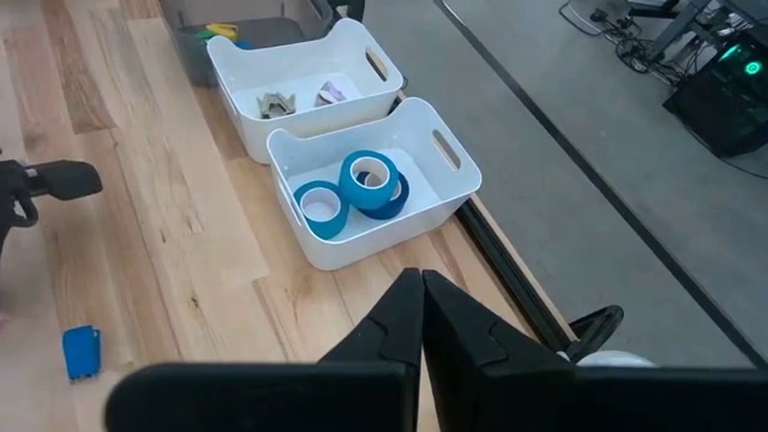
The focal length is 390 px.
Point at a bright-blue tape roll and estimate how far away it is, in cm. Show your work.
Pixel: (369, 193)
Opposite edges: (356, 206), (377, 154)
Apparent size = √((377 - 356)² + (206 - 154)²) = 56 px
Physical size ≈ 6.3 cm
Distance from the camera = focal length · physical size / apparent size = 390 · 6.3 / 56 = 43.9 cm
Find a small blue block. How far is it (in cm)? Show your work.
Pixel: (81, 340)
Opposite edges: (81, 327), (81, 378)
Apparent size = 378 - 327 = 51 px
Physical size ≈ 3.9 cm
Distance from the camera = focal length · physical size / apparent size = 390 · 3.9 / 51 = 29.8 cm
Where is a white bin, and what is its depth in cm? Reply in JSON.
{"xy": [412, 137], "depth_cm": 47.9}
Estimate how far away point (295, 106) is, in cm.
46.9
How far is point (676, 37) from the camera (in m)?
2.407
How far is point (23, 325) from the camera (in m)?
0.320
